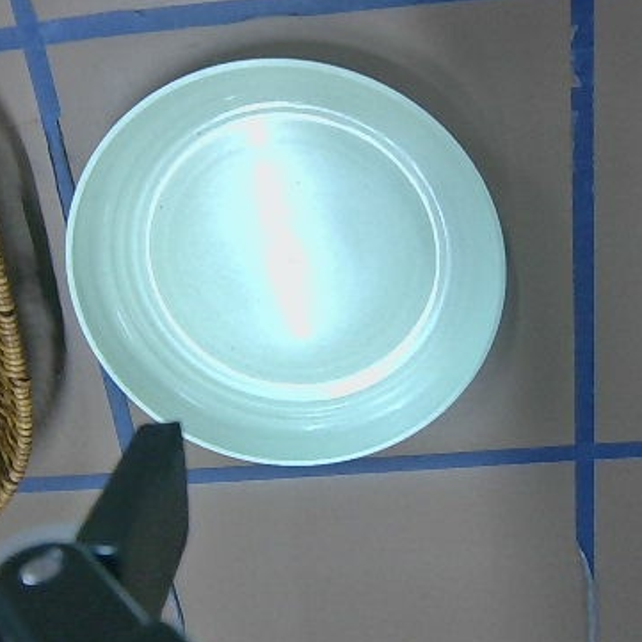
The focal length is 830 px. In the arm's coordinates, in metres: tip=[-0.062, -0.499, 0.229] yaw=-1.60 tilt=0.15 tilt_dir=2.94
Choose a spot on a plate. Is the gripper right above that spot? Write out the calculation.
Plate: pixel (285, 255)
Where the gripper would land: (422, 156)
Error right in the image ≈ -0.064 m
Error up in the image ≈ -0.051 m
Image right, in the arm's axes = (cos(yaw), sin(yaw)) = (cos(-1.60), sin(-1.60)) = (-0.029, -1.000)
Image up, in the arm's axes = (-sin(yaw), cos(yaw)) = (1.000, -0.029)
Move = error right * image right + error up * image up = -0.064 * (-0.029, -1.000) + (-0.051) * (1.000, -0.029) = (-0.049, 0.065) m
New position = tip + move = (-0.062, -0.499) + (-0.049, 0.065) = (-0.111, -0.434) m
Length of the move = sqrt((-0.049)^2 + 0.065^2) = 0.081 m
Lined up (within 0.02 m)? 0.081 >= 0.02, so no
